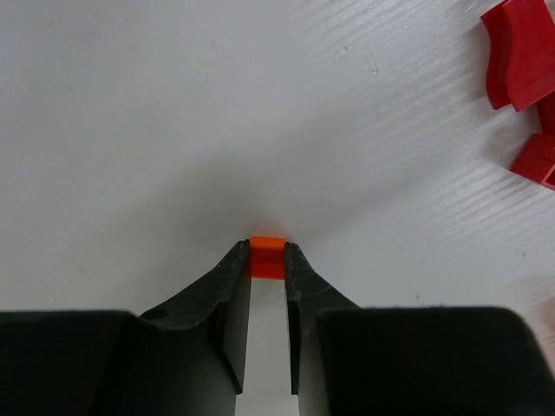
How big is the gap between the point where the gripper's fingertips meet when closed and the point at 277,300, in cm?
2.9

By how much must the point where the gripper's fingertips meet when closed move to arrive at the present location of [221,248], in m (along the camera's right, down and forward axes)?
(-0.021, 0.000, 0.006)

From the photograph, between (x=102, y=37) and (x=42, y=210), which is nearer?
(x=102, y=37)

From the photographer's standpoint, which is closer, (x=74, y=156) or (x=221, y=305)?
(x=221, y=305)

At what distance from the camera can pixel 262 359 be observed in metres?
0.175

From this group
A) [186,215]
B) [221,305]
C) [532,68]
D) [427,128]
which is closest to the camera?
[221,305]

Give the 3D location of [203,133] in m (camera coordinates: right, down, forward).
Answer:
(-0.031, -0.032, 0.138)

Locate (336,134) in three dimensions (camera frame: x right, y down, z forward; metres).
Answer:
(0.022, -0.031, 0.133)

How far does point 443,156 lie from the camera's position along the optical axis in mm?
132

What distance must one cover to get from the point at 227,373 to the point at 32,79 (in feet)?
0.466

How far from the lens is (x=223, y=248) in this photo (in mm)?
155

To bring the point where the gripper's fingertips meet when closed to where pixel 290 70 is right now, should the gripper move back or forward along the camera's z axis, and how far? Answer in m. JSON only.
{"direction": "back", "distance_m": 0.022}

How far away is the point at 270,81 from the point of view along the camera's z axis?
12.9 centimetres

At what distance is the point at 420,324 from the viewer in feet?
0.109

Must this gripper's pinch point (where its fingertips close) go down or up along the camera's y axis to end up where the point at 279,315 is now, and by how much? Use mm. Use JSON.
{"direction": "down", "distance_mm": 33}

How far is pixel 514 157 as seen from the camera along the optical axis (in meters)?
0.129

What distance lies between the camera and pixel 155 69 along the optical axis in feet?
0.433

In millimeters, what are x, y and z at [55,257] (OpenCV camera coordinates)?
(-112, 22, 167)

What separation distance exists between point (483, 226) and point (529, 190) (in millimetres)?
22

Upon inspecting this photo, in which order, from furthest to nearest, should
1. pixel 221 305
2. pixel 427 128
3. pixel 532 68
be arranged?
pixel 427 128, pixel 532 68, pixel 221 305

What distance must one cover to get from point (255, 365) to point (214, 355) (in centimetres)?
12.4

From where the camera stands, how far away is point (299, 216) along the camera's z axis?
0.146 m

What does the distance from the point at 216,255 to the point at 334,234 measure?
0.055m

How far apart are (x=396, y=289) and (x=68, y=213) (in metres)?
0.156

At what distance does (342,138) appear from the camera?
5.25 inches

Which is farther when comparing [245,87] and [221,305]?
[245,87]
